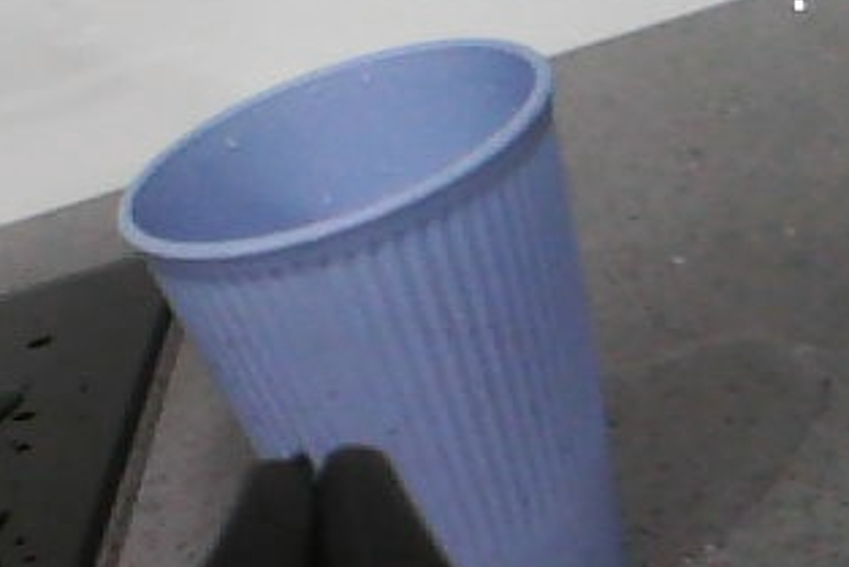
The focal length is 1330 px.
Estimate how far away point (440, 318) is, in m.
0.220
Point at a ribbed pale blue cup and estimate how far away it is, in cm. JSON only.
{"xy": [356, 240], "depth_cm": 21.1}
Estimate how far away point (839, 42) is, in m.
0.495
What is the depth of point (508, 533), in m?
0.244
